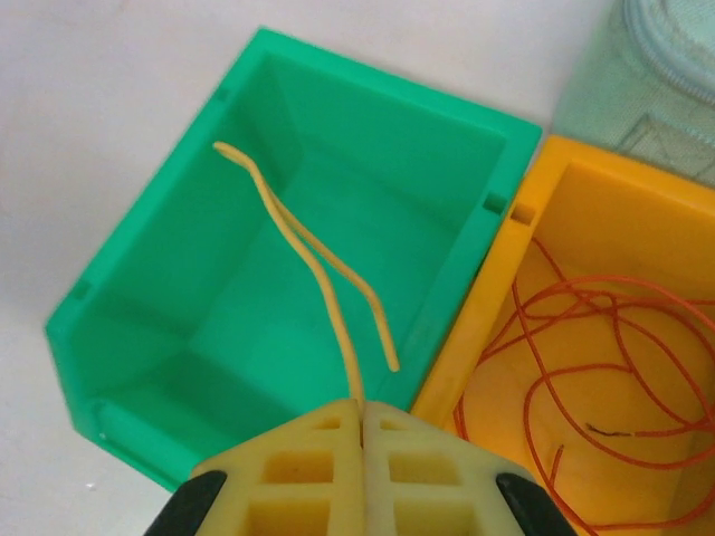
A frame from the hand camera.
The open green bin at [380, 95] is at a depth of 16.4 cm.
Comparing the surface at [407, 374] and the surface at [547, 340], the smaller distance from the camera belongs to the surface at [407, 374].
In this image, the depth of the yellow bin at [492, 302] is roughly 13.3 cm.
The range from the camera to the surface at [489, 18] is 26.3 cm.
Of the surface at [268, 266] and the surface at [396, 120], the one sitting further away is the surface at [268, 266].
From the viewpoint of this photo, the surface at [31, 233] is 25.0 cm away.
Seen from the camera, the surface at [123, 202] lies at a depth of 25.0 cm.
